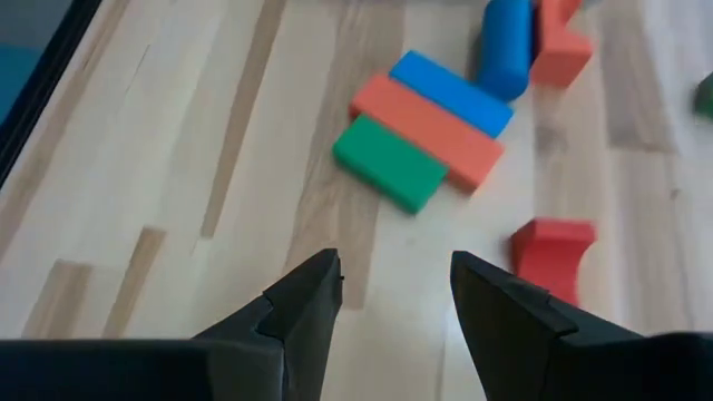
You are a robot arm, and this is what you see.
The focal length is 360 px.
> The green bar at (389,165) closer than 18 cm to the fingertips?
yes
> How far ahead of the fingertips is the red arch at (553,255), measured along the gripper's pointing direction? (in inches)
2.3 in
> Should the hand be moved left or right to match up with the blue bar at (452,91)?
right
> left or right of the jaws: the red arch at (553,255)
right
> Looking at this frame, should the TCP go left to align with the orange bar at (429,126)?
no
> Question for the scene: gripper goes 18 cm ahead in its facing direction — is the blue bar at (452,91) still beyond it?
no
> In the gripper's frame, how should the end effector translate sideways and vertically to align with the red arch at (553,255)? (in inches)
right: 3.2 in; down: 1.2 in
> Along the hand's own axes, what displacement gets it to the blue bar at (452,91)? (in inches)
right: 1.7 in; up: 1.6 in; forward: 5.0 in
